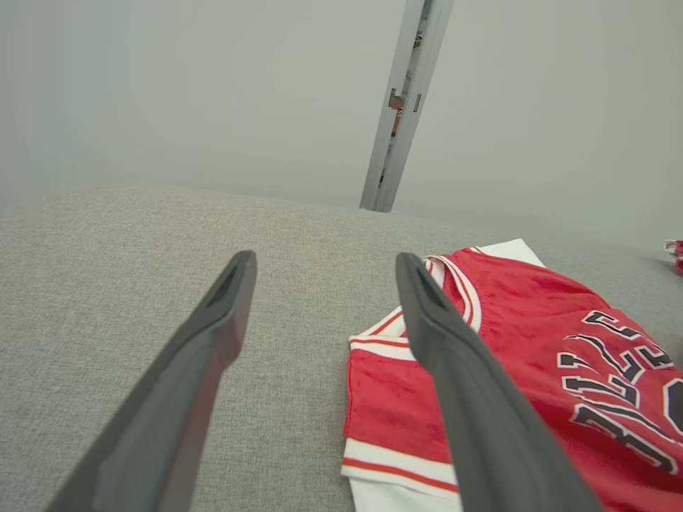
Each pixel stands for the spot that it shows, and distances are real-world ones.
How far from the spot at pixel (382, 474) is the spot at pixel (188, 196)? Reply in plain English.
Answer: The vector from the spot at pixel (188, 196) to the spot at pixel (382, 474) has a length of 37.2 centimeters.
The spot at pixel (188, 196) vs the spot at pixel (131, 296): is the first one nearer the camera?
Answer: No.
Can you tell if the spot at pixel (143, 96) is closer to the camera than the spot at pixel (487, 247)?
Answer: No.
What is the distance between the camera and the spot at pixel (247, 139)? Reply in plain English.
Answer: The spot at pixel (247, 139) appears at a camera distance of 69.9 centimeters.
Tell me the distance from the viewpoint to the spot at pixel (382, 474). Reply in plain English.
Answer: Along the camera's viewing axis, the spot at pixel (382, 474) is 18.5 centimeters out.
